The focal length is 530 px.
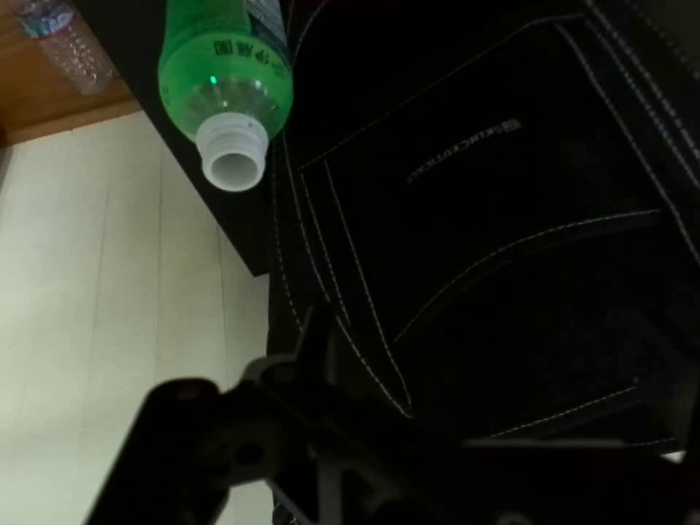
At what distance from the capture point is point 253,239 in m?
0.608

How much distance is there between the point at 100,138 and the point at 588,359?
0.831 metres

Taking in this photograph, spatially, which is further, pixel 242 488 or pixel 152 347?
pixel 152 347

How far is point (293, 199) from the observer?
0.458 m

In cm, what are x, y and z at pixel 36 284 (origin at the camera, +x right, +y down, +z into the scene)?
(-41.5, 2.9, 73.4)

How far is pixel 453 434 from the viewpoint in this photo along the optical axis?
1.155ft

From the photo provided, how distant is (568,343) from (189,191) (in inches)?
23.17

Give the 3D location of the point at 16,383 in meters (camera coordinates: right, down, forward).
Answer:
(-0.392, 0.142, 0.652)

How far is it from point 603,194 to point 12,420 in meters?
0.653

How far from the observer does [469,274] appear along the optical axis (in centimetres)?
30.6

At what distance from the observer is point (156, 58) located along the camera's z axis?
1.338 feet

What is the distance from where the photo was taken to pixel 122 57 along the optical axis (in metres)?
0.402

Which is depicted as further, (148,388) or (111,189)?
(111,189)

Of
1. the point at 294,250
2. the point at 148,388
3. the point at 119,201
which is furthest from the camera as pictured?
the point at 119,201

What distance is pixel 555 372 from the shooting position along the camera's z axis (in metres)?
0.351

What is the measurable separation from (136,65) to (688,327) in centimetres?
41.3

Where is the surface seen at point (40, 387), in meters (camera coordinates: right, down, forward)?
(-0.358, 0.145, 0.641)

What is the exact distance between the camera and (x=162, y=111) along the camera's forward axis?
444mm

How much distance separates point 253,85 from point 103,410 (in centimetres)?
48.8

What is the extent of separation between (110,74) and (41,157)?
0.179 m

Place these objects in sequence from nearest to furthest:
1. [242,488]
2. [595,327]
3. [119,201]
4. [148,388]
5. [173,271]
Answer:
[595,327], [242,488], [148,388], [173,271], [119,201]

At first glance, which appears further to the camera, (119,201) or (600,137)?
(119,201)

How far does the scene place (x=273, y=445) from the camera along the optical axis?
11.6 cm
